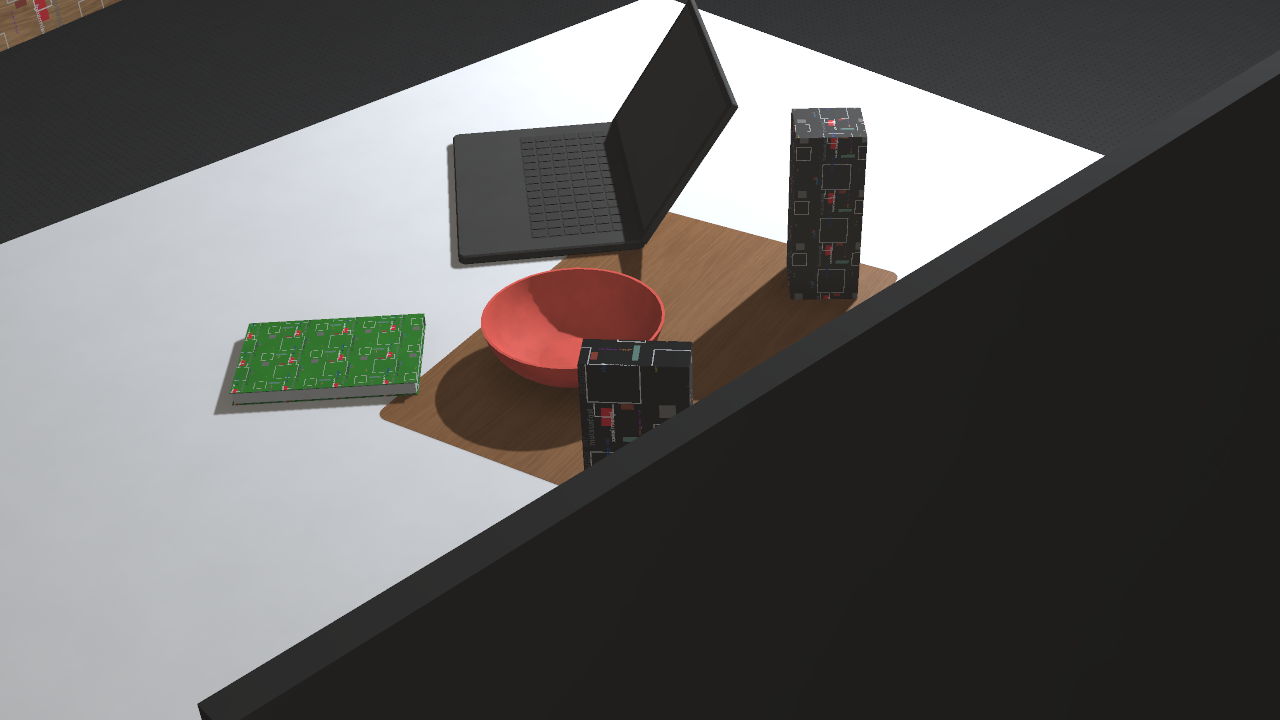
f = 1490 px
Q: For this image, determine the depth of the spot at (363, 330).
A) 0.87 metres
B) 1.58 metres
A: B)
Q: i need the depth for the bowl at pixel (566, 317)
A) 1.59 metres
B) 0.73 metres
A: A)
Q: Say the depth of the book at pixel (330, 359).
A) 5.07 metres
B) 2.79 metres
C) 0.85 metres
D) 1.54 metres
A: D)
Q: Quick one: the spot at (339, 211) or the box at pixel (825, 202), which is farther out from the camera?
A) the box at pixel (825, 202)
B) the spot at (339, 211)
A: B)
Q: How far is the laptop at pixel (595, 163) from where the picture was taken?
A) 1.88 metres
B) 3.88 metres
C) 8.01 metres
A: A)
